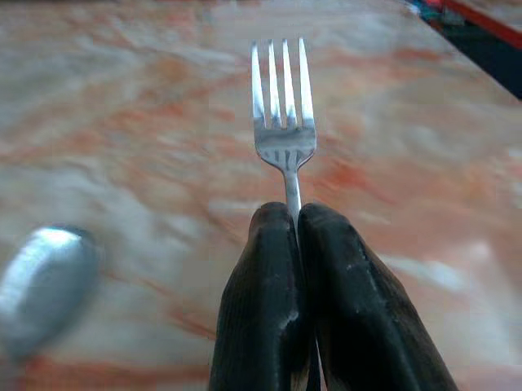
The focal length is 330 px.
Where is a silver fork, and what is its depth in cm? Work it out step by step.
Location: (287, 147)
Opposite edges: (254, 137), (316, 134)
Size in the image = sqrt((316 - 254)**2 + (137 - 134)**2) = 62 px
Physical size ~ 2.5 cm
Depth = focal length * physical size / size in the image = 330 * 2.5 / 62 = 13.3 cm
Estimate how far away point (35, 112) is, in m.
0.303
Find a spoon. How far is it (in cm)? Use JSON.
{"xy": [47, 280], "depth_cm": 15.3}
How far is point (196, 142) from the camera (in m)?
0.258
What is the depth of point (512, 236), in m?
0.180
